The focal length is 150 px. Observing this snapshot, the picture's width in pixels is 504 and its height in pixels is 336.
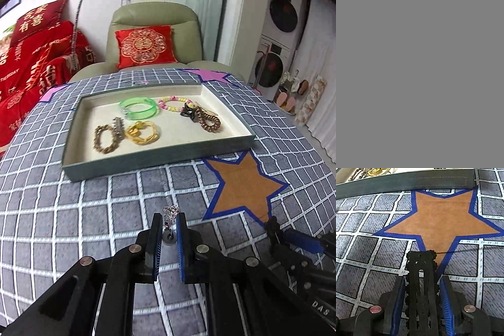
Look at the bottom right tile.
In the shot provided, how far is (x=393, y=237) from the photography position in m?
0.182

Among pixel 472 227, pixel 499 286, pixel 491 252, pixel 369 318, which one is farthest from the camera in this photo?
pixel 472 227

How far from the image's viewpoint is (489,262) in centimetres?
14.4

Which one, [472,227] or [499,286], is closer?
[499,286]

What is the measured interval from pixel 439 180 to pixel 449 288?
0.165 meters

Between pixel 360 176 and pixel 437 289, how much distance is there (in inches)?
10.94

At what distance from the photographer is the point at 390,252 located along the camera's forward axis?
0.563 feet

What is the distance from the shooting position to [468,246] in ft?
0.514

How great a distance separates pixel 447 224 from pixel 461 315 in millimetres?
126

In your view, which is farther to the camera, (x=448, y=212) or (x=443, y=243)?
(x=448, y=212)

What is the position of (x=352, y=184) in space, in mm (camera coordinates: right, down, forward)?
(-117, -115, 225)

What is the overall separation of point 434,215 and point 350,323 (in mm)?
158

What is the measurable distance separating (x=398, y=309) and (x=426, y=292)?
0.143 ft

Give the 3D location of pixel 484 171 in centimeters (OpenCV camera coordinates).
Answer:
(11.8, -14.5, 23.0)

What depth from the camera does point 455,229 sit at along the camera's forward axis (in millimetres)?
172

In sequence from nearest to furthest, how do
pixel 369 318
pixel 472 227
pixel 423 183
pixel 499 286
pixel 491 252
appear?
1. pixel 369 318
2. pixel 499 286
3. pixel 491 252
4. pixel 472 227
5. pixel 423 183

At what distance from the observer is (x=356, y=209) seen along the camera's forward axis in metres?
0.226

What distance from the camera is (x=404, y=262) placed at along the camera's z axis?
0.530 ft

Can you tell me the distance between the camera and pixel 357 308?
0.465 feet

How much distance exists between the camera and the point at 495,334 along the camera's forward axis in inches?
2.47

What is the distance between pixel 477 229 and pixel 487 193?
0.074 m

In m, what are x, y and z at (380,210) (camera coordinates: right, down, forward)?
(-0.059, -0.061, 0.215)

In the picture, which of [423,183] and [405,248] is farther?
[423,183]
